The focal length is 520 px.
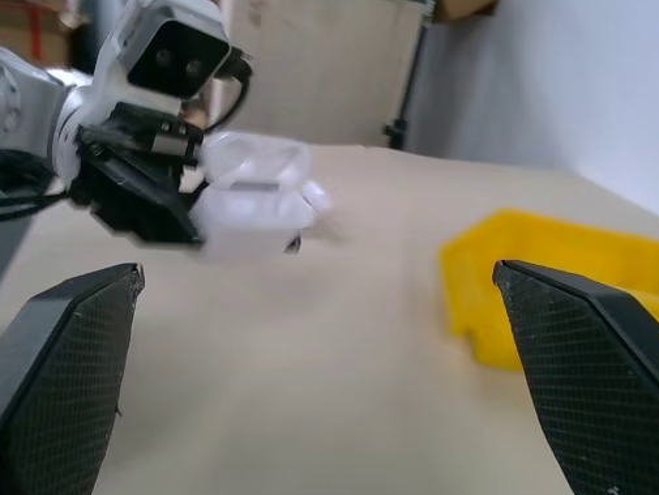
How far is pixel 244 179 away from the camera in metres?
0.20

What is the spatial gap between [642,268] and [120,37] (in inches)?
16.96

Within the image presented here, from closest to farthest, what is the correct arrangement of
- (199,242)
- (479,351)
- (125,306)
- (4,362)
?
(4,362) → (125,306) → (199,242) → (479,351)

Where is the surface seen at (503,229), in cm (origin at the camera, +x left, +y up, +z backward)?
(-14.1, 1.5, -43.2)

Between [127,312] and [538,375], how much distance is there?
0.242 feet

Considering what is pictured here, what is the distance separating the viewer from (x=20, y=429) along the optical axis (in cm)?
5.5

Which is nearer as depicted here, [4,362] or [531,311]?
[4,362]

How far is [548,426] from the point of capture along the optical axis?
0.09 metres

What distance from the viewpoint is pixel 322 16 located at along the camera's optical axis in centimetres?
100.8

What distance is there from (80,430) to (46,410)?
0.01 metres

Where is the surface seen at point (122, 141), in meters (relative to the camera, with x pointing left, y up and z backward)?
(0.098, 0.050, -0.235)

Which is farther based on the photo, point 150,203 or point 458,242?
point 458,242

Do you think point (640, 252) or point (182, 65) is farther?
point (640, 252)

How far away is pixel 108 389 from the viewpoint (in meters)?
0.08

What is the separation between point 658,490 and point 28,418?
2.93 inches

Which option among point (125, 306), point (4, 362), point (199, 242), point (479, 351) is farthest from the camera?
point (479, 351)

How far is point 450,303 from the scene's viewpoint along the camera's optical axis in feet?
1.21

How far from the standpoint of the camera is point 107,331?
0.08m

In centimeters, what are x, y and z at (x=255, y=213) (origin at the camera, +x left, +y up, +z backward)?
(2.9, 1.3, -19.7)

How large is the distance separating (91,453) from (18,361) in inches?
0.82

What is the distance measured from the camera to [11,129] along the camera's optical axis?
27.0 cm

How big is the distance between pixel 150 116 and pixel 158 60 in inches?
1.08

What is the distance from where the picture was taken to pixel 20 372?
6.0 cm
